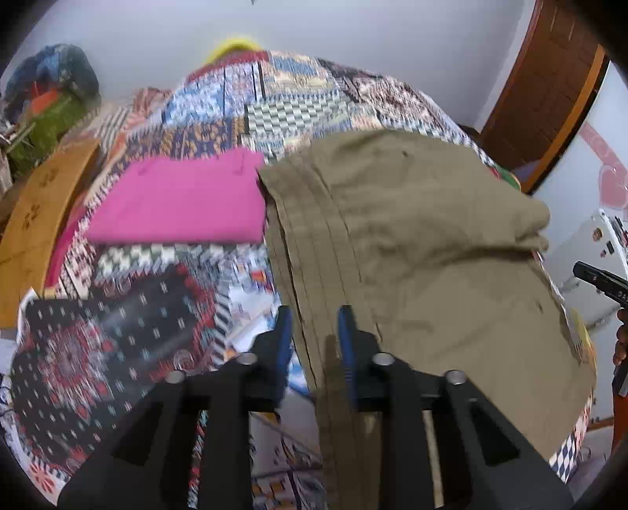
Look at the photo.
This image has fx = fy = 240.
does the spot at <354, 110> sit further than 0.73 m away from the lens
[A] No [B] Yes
[A]
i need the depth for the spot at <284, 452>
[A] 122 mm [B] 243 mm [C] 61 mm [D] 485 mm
[A]
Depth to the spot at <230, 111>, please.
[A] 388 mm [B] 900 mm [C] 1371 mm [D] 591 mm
[A]
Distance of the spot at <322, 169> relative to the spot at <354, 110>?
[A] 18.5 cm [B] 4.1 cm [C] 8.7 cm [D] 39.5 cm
[A]
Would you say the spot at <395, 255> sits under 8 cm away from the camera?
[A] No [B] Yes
[A]
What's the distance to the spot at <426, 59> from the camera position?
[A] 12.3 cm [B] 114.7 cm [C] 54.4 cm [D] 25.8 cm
[B]
